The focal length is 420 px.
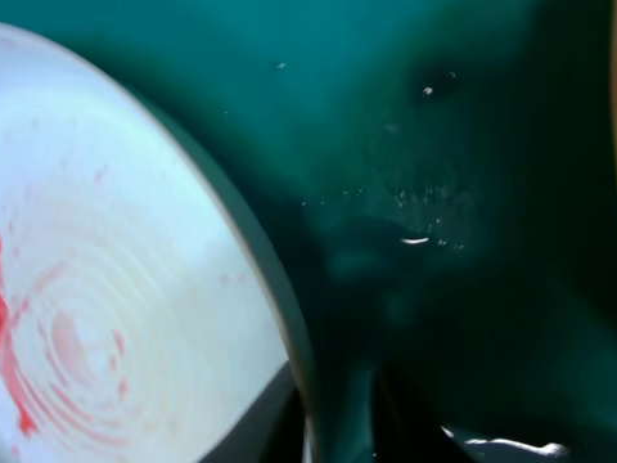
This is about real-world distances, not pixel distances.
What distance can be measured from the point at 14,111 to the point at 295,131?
89mm

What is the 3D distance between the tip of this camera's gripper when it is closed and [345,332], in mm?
12

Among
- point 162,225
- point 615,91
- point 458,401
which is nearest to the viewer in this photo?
point 615,91

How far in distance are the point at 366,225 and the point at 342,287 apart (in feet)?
0.050

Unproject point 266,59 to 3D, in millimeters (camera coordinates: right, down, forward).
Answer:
(-9, -38, 92)

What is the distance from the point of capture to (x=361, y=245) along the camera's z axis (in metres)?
0.088

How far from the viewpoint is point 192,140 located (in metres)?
0.102

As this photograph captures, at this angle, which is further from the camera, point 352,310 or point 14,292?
point 14,292

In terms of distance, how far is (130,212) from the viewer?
0.117 metres

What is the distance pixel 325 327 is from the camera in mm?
96

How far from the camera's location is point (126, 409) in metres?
0.139

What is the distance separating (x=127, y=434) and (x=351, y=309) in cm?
9.8

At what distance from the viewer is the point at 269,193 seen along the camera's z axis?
97 millimetres

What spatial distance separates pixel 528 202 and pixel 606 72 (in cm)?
2.5

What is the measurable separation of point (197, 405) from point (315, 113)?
89 millimetres

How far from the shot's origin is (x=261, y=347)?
0.106 meters

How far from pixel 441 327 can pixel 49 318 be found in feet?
0.423

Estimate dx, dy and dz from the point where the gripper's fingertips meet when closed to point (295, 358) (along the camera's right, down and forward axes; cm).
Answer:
(-0.9, -0.4, 0.5)

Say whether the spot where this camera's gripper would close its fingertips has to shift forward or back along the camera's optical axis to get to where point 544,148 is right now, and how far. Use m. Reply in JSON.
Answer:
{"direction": "back", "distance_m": 0.023}

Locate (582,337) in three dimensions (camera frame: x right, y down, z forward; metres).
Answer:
(0.052, 0.020, 0.075)

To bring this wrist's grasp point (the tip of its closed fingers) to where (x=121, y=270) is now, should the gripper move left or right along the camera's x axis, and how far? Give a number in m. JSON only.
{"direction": "left", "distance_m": 0.060}

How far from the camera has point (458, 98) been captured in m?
0.077

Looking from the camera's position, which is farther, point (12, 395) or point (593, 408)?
point (12, 395)

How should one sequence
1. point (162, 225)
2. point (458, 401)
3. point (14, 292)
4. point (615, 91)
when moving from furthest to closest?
point (14, 292)
point (162, 225)
point (458, 401)
point (615, 91)

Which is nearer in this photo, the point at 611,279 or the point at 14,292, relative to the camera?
the point at 611,279

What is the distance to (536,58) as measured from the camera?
0.228 feet

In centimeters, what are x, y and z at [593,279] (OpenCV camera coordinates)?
(5.2, 0.9, 7.3)
